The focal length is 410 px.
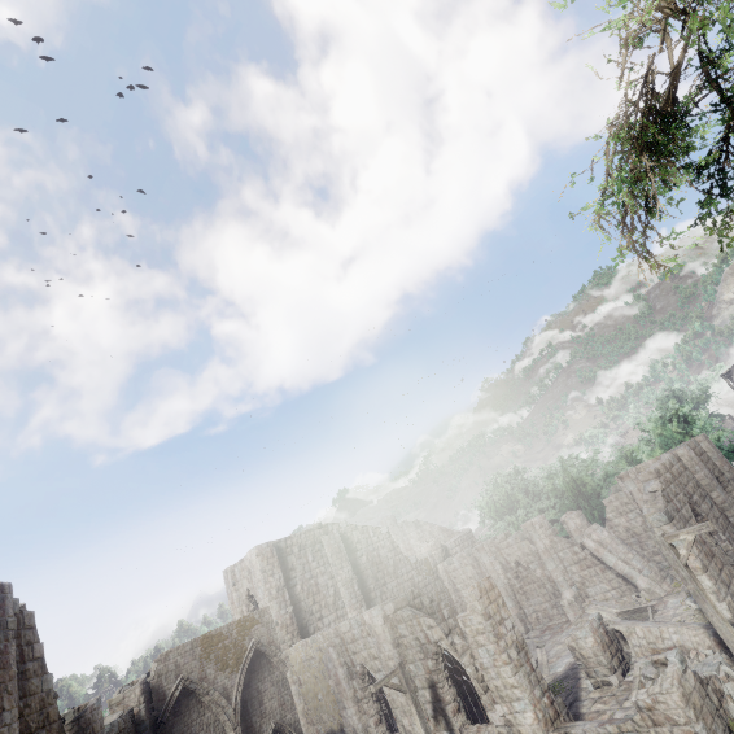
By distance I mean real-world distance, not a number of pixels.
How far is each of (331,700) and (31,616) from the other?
14503mm

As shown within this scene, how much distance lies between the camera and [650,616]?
65.2 ft

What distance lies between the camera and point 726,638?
417 inches

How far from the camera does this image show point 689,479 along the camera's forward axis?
20.5m

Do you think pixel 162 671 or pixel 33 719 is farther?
pixel 162 671

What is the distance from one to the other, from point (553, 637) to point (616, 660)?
9.55 metres

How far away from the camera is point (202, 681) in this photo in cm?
2109

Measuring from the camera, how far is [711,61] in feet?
8.32

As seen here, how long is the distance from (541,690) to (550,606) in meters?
16.1

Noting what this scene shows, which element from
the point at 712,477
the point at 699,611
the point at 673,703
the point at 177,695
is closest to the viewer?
the point at 673,703

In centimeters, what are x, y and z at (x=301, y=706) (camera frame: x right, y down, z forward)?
(-355, 1863, 2310)

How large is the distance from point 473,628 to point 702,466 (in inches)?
635

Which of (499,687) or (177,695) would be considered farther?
(177,695)

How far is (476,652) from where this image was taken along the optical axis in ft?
47.9

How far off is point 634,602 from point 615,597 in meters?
3.19

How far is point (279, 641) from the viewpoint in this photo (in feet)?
80.1

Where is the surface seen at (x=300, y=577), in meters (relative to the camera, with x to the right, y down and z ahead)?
(-4.32, 13.82, 27.43)

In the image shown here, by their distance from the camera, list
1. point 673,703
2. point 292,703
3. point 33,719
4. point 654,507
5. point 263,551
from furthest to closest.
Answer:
1. point 263,551
2. point 292,703
3. point 654,507
4. point 33,719
5. point 673,703

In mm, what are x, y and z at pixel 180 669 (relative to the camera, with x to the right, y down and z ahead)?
(-9108, 14909, 20820)

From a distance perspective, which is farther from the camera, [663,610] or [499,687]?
[663,610]

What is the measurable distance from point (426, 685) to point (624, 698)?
715 centimetres

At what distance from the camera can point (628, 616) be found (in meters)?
21.0

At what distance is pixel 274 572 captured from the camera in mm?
26405
